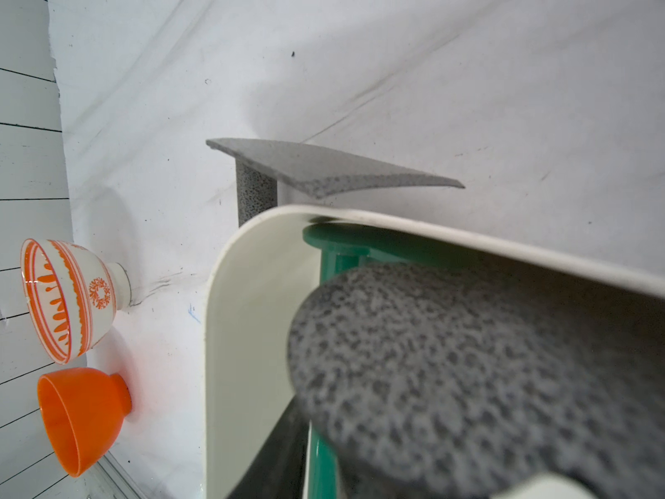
**Question:** how far till the fingertips are even with the patterned orange-and-white bowl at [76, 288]
[metres]
**Answer:** 0.140

**Question:** What's the distance from my viewpoint to the speckled grey hoe at [439, 416]? [metres]
**Answer:** 0.051

**Question:** Relative to where the hand is now, is the speckled grey hoe at [439, 416] left or right?
**Answer:** right

**Question:** What lateral correction lines the TCP up with the patterned orange-and-white bowl? [metres] Use signs: + is right.
**Answer:** -0.249

